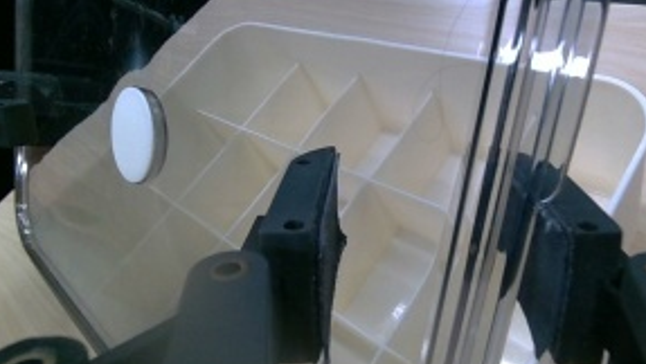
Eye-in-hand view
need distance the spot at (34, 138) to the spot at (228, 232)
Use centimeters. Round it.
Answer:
12 cm or so.
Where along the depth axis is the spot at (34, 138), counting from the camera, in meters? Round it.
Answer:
About 0.28 m.
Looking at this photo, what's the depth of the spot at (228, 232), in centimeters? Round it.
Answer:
28 cm, roughly.
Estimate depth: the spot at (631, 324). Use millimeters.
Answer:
62 mm, roughly.
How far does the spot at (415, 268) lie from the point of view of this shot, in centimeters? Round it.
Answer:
Its depth is about 26 cm.
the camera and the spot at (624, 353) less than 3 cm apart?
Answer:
nope
